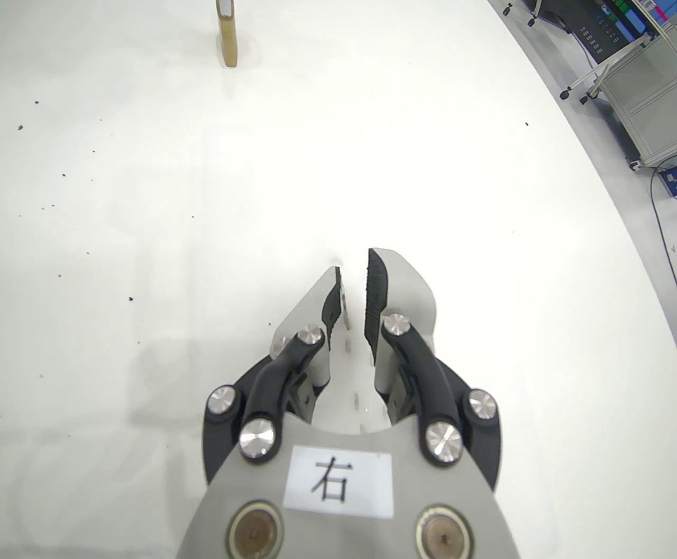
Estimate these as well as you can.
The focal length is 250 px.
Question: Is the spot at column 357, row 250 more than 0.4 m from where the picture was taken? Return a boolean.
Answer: false

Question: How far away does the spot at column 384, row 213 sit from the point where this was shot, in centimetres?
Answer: Maybe 18.0 cm.

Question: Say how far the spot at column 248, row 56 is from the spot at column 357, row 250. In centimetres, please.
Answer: Somewhere around 18.1 cm.

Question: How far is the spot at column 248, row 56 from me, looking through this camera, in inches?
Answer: Around 7.6 in.

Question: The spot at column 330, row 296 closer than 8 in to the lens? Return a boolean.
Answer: true

